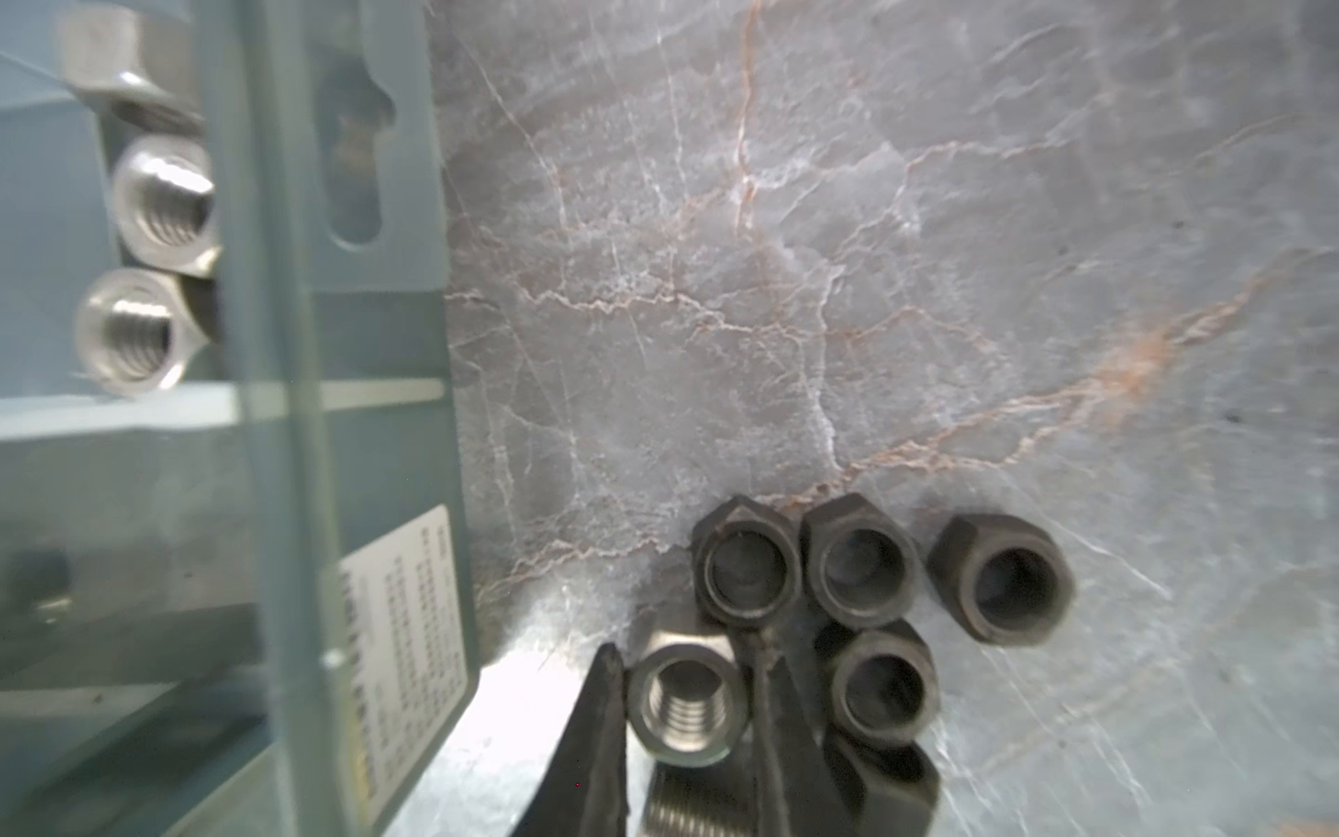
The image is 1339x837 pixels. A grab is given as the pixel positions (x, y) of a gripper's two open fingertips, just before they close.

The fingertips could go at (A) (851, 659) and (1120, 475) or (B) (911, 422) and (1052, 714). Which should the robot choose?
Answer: B

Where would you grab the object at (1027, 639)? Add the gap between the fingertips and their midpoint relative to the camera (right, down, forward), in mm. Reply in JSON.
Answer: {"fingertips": [[965, 459], [1029, 666]], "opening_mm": 42, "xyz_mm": [62, 30, 95]}

